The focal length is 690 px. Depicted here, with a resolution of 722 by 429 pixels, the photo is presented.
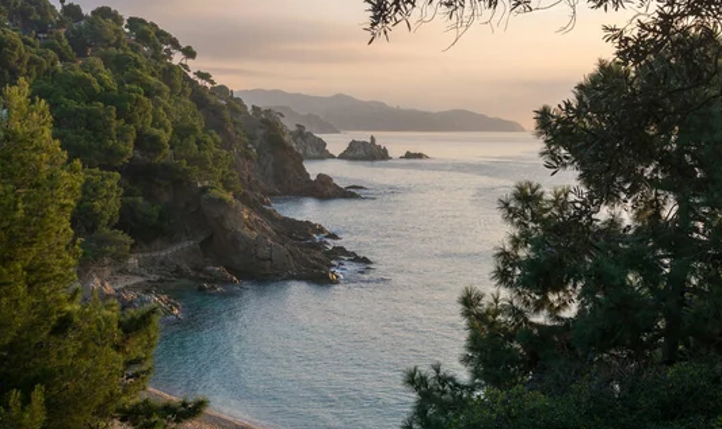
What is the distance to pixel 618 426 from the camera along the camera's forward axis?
27.7 feet

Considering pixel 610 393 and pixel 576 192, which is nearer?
pixel 576 192

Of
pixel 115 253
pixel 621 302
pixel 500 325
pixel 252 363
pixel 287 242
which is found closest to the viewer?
pixel 621 302

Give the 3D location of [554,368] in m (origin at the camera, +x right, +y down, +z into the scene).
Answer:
(3.27, 2.60, 11.61)

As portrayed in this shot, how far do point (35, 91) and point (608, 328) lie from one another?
36061mm

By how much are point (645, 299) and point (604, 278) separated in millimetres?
943

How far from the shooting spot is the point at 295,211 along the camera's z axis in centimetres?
6603

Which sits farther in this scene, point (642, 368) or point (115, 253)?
point (115, 253)

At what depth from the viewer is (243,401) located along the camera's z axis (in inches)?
943

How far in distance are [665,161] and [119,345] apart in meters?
9.47

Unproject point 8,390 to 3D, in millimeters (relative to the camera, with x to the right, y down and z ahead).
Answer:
(-5158, 2580, 10278)

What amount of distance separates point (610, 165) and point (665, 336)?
753 centimetres

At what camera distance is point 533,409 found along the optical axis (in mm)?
8596

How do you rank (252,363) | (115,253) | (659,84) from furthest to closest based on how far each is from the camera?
(115,253) → (252,363) → (659,84)

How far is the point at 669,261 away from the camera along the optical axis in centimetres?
1155

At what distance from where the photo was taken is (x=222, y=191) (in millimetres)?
42352

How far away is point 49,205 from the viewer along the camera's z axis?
1077 centimetres

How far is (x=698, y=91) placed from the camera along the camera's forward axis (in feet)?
20.4

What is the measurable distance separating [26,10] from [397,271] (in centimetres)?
5900

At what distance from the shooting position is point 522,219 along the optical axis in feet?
44.1

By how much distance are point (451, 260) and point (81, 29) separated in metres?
45.8

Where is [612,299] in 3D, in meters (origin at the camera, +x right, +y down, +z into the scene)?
(3.98, 1.35, 10.86)

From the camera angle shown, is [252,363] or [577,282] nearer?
[577,282]
